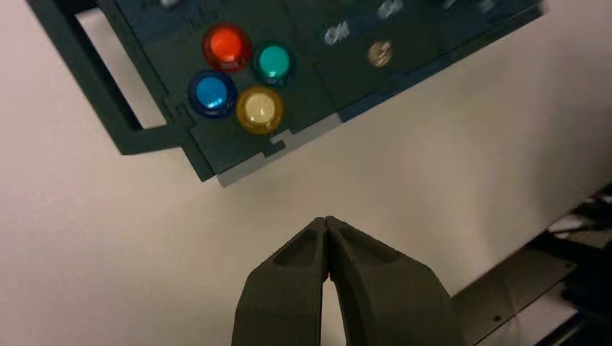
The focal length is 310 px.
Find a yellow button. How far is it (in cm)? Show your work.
Location: (260, 108)
Edges: (237, 105), (283, 116)
Span in pixels = √((283 − 237)² + (116 − 105)²) = 47 px
Real span ≈ 3.2 cm
Depth = focal length × real span ÷ span in pixels = 310 × 3.2 ÷ 47 = 21.1 cm
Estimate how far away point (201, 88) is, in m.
0.204
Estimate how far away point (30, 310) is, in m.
0.286
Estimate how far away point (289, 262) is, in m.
0.092
